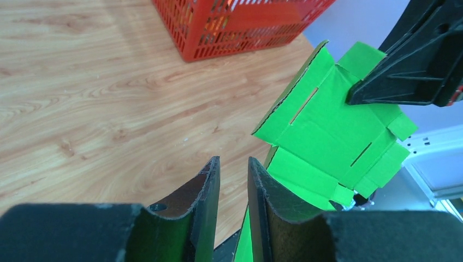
[request] Still short of the bright green thin cardboard box at (336,155) after the jaws advance 7 cm straight ahead?
[reply] no
